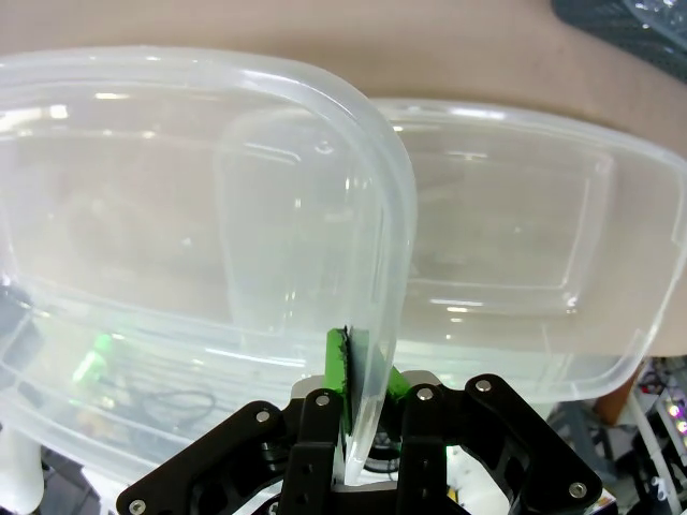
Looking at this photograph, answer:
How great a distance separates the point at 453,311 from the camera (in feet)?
1.198

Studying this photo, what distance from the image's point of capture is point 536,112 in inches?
10.60

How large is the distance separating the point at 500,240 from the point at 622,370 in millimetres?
160

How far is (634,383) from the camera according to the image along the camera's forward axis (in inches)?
56.05

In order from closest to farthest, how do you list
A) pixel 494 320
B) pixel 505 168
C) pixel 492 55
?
pixel 492 55 → pixel 505 168 → pixel 494 320

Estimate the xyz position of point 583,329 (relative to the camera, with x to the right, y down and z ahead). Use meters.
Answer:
(0.255, 0.069, 0.357)

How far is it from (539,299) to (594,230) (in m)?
0.087

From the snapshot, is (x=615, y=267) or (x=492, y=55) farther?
(x=615, y=267)

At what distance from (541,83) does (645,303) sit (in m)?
0.263

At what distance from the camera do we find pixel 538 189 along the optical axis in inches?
11.75

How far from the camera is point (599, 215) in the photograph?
0.299m

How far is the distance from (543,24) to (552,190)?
14.1cm

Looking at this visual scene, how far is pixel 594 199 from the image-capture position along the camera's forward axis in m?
0.293

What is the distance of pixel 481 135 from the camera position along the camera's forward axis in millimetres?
286

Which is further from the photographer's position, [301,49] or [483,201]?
[483,201]

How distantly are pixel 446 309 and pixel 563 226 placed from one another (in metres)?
0.136

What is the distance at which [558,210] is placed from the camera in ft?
0.996

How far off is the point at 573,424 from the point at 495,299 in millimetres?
1545

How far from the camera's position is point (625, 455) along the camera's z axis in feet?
5.624

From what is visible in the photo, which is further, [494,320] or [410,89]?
[494,320]

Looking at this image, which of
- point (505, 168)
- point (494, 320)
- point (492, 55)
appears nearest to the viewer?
point (492, 55)

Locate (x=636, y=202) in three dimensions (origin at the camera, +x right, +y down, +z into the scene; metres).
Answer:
(0.270, -0.059, 0.287)

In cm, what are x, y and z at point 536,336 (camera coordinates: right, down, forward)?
(20.0, 7.4, 36.8)
